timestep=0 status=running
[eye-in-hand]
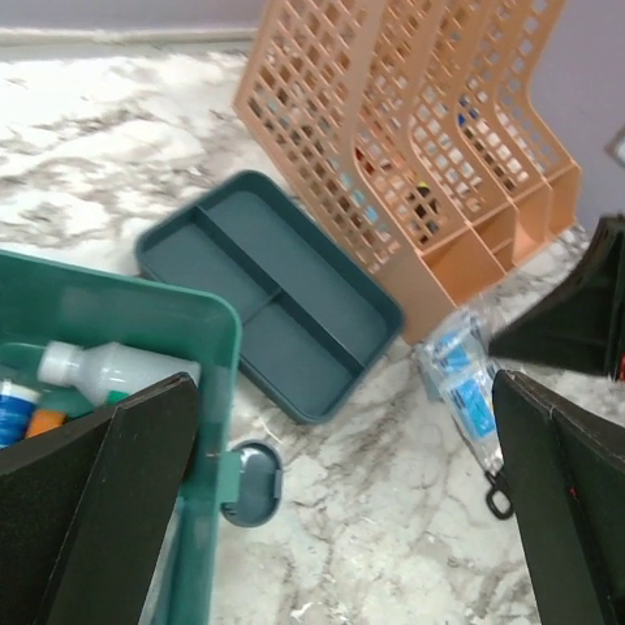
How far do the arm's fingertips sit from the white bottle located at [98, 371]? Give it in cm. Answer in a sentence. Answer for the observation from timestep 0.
It's 26.0 cm.
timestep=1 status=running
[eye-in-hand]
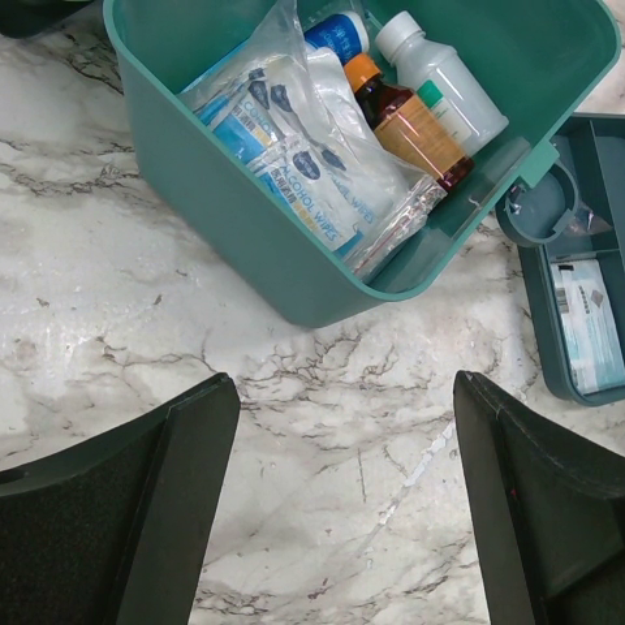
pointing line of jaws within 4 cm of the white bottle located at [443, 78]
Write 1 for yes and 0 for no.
0
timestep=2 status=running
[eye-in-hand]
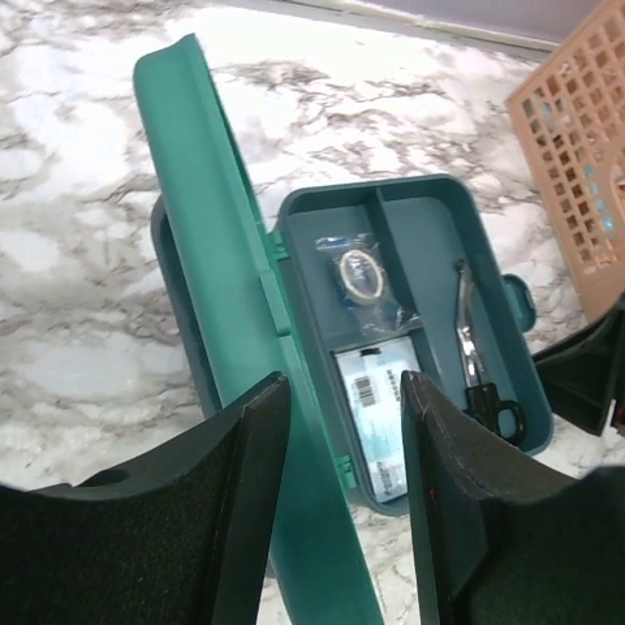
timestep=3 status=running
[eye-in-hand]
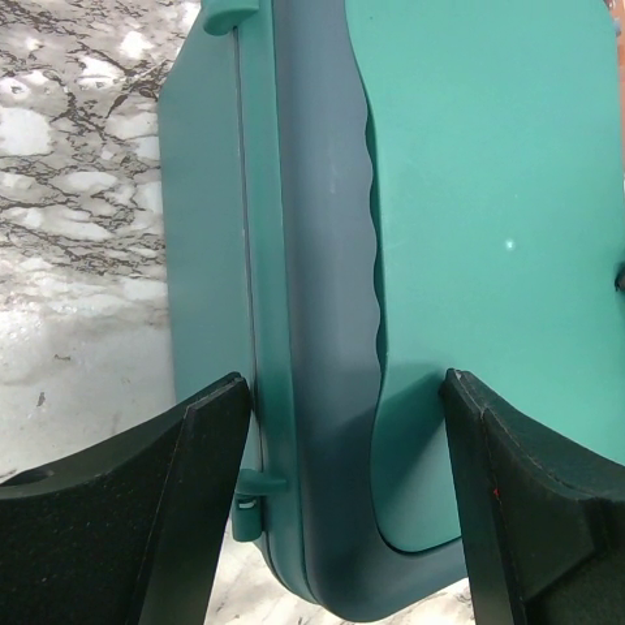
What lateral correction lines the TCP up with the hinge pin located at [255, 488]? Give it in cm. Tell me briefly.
Roughly 2.3 cm to the left.
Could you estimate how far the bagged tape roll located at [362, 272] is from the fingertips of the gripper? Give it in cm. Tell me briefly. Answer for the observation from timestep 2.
20.7 cm.
